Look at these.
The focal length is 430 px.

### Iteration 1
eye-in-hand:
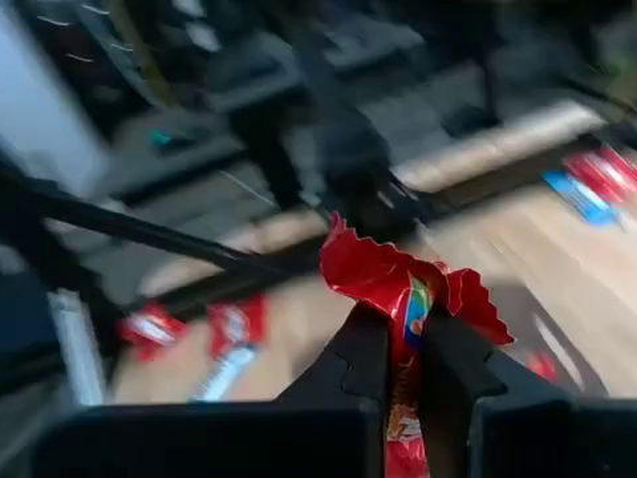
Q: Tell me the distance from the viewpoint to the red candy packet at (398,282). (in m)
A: 0.09 m
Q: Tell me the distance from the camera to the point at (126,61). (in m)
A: 3.17 m
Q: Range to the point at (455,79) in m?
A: 3.38 m
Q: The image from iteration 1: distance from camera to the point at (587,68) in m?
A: 2.76 m
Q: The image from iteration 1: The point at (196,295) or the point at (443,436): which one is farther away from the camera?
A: the point at (196,295)

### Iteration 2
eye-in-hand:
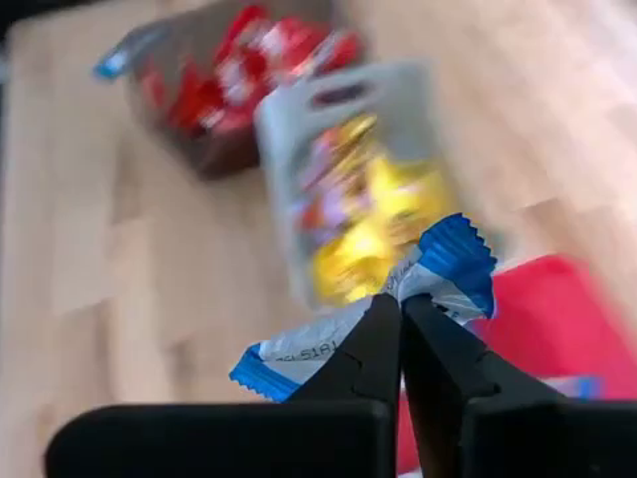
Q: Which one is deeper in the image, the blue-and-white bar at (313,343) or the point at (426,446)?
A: the blue-and-white bar at (313,343)

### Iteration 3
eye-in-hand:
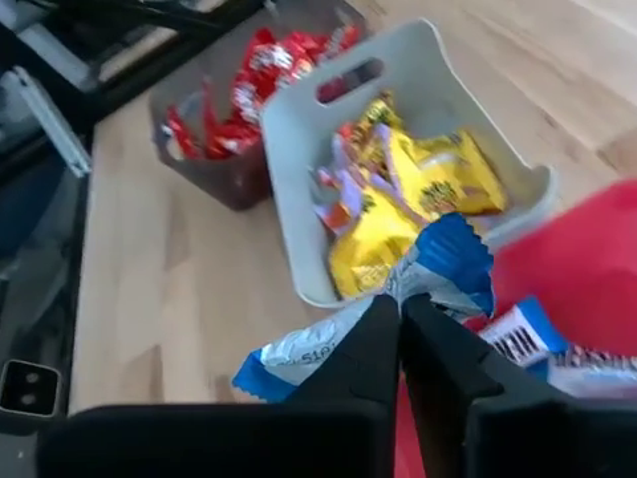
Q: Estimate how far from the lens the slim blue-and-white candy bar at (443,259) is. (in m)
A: 0.11 m

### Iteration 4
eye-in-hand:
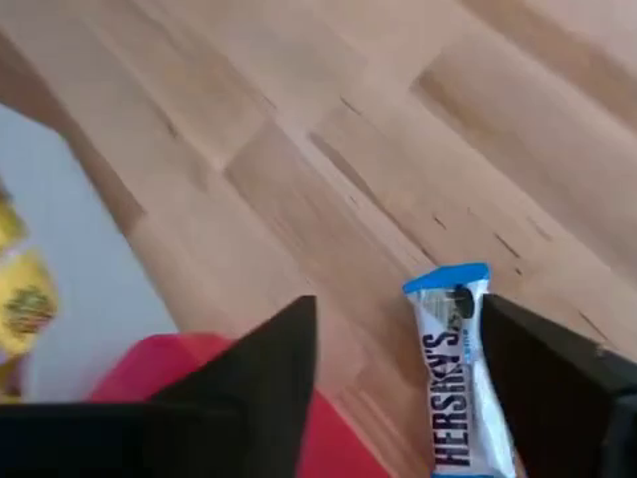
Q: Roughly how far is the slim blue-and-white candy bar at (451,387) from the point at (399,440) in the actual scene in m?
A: 0.04 m
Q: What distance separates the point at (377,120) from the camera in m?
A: 0.19 m
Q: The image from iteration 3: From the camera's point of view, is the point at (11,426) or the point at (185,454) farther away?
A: the point at (11,426)
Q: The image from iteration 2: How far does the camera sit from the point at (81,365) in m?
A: 0.35 m
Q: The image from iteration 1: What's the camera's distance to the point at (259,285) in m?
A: 0.57 m
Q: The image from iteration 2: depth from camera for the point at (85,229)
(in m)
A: 0.41 m
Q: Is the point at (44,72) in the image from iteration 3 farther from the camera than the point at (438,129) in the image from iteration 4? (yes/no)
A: yes
